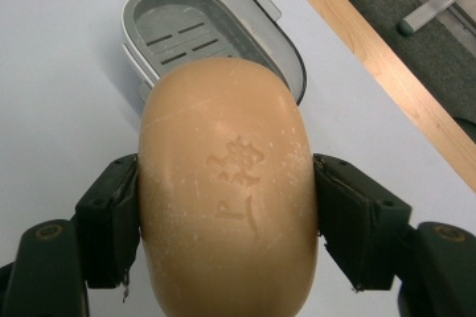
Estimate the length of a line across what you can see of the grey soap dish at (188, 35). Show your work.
Actual span ≈ 10.9 cm
Edge pixels: (126, 52), (298, 52)
Span in the image = 298 − 126 = 172 px
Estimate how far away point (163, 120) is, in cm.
8.5
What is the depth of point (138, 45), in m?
0.171
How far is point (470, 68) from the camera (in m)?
1.139
